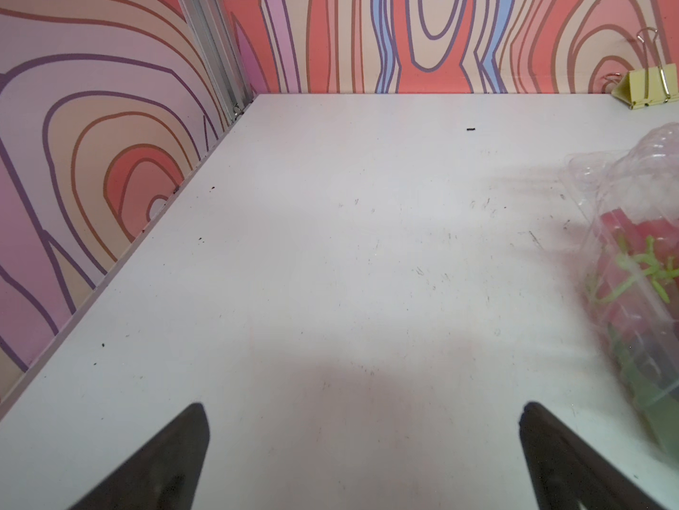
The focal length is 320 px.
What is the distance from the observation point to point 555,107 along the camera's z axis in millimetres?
318

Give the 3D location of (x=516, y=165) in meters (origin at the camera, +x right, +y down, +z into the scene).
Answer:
(0.159, -0.076, 0.273)

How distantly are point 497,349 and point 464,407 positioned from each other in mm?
37

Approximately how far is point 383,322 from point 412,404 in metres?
0.048

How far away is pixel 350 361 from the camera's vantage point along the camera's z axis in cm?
19.1

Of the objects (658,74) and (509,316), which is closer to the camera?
(509,316)

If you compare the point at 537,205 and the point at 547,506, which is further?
the point at 537,205

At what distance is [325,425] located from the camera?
6.79 inches

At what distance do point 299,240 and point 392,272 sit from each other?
0.260ft

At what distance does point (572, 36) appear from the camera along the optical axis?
1.049 feet

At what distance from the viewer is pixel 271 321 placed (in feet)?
0.710

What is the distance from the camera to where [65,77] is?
10.77 inches

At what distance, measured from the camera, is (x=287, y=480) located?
0.161 metres

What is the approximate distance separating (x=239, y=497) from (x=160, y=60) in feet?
1.277

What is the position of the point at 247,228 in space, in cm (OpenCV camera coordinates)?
(-7.6, -2.2, 27.5)

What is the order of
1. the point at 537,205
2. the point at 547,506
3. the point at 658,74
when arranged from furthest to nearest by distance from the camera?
1. the point at 658,74
2. the point at 537,205
3. the point at 547,506

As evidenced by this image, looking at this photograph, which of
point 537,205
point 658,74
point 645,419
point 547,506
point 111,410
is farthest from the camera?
point 658,74

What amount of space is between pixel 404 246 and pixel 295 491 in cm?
15.2

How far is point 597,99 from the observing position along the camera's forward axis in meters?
0.316

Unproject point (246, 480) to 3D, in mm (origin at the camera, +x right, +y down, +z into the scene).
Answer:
(-45, 103, 164)

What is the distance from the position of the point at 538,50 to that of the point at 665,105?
13.7cm

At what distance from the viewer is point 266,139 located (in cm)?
36.0
